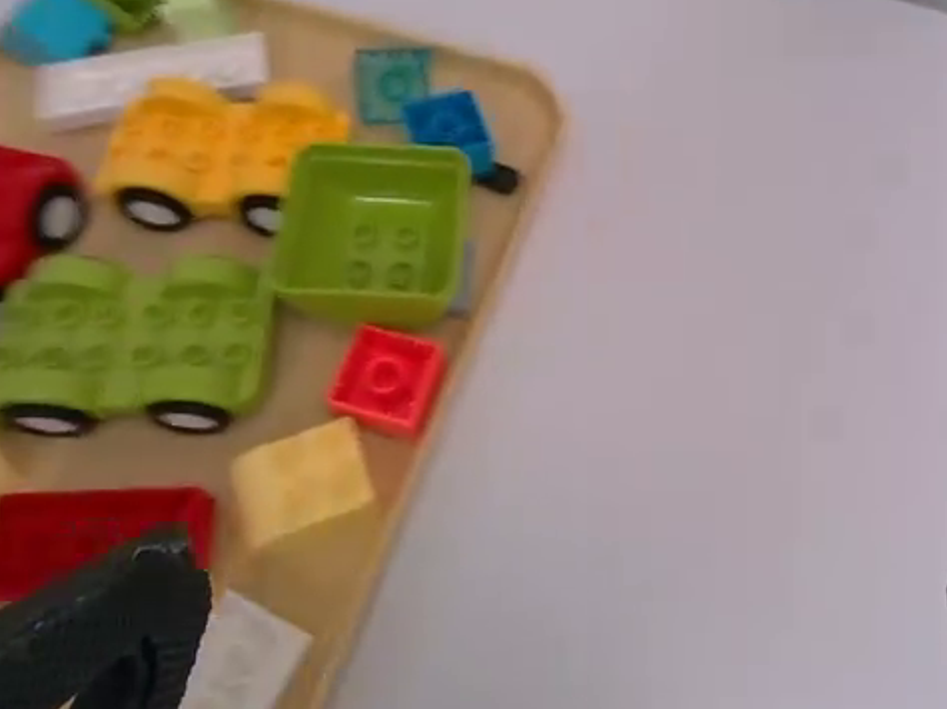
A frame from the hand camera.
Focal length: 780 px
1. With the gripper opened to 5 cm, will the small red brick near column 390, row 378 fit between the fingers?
Yes.
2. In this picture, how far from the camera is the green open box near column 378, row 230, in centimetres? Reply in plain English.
The distance between the lens and the green open box near column 378, row 230 is 30 cm.
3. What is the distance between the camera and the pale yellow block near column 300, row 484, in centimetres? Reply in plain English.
Seen from the camera, the pale yellow block near column 300, row 484 lies at a depth of 26 cm.
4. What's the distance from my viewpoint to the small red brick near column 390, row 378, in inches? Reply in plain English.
The depth of the small red brick near column 390, row 378 is 11 in.
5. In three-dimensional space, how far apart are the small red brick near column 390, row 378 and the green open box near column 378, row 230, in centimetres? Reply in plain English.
The segment joining the small red brick near column 390, row 378 and the green open box near column 378, row 230 has a length of 6 cm.
